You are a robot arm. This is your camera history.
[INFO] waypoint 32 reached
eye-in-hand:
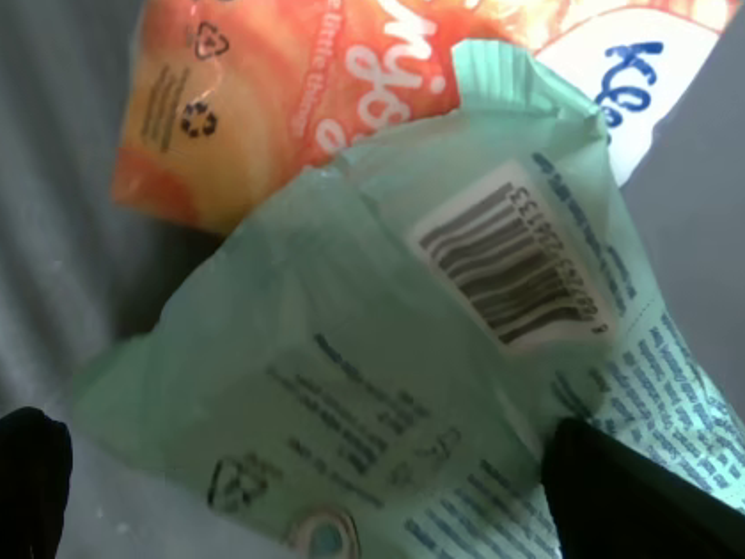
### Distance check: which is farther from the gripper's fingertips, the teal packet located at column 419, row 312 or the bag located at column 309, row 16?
The bag.

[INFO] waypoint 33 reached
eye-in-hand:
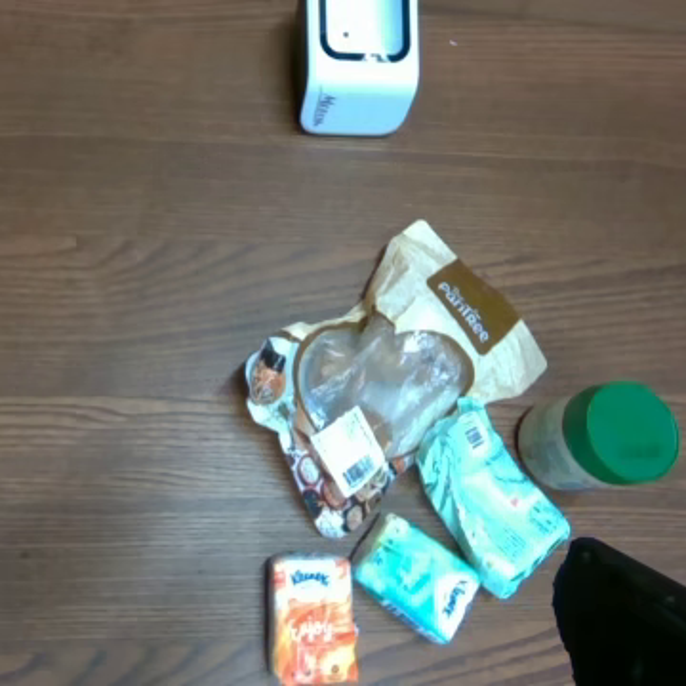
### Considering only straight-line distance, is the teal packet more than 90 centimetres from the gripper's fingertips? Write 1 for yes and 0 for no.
0

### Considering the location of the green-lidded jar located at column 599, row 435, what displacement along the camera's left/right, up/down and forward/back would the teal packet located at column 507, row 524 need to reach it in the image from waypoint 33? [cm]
Right: 4.4 centimetres, up: 6.6 centimetres, back: 3.4 centimetres.

